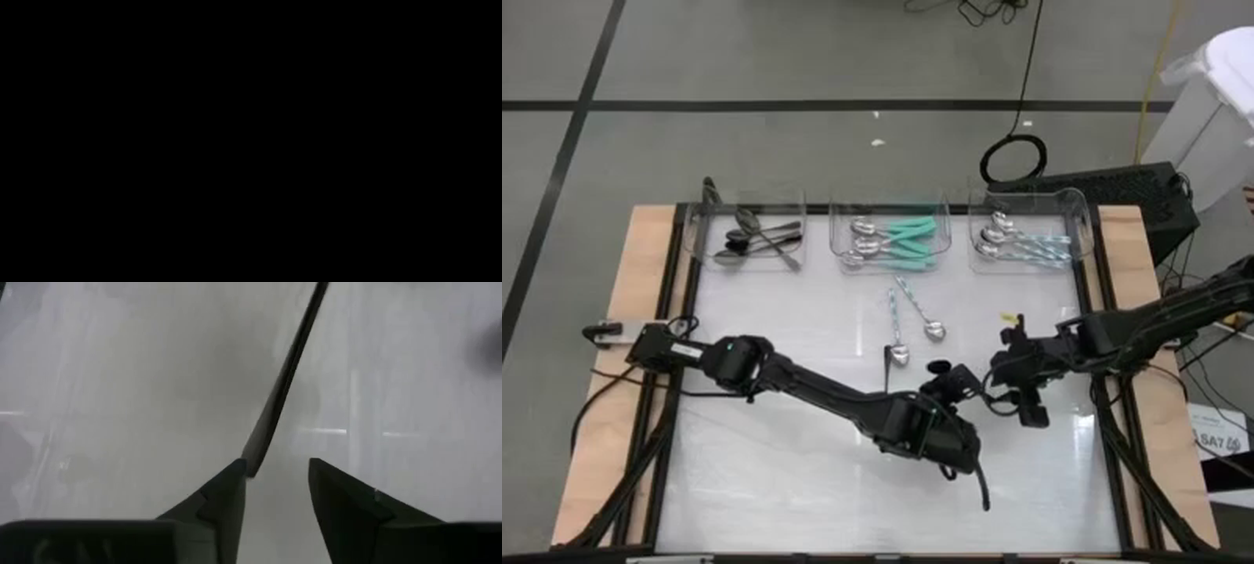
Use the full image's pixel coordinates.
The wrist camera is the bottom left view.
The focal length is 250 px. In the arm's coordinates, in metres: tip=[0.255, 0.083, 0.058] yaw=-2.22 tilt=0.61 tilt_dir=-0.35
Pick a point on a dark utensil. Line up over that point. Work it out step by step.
Dark utensil: at (284, 376)
Going straight down, the gripper lands at: (289, 472)
Error right in the image ≈ -0.001 m
Error up in the image ≈ 0.069 m
Image right, in the arm's axes = (cos(yaw), sin(yaw)) = (cos(-2.22), sin(-2.22)) = (-0.605, -0.797)
Image up, in the arm's axes = (-sin(yaw), cos(yaw)) = (0.797, -0.605)
Move = error right · image right + error up · image up = -0.001 · (-0.605, -0.797) + 0.069 · (0.797, -0.605) = (0.056, -0.041) m
Target = tip + move = (0.255, 0.083) + (0.056, -0.041) = (0.311, 0.042) m
Length of the move = √(0.056² + (-0.041)²) = 0.069 m
Already lined up (within 0.02 m)? 0.069 ≥ 0.02, so no
